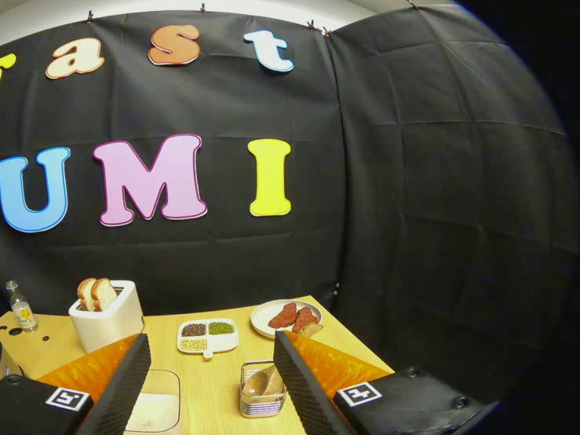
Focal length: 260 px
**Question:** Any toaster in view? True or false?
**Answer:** True.

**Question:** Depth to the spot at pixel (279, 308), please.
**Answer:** 75.0 cm.

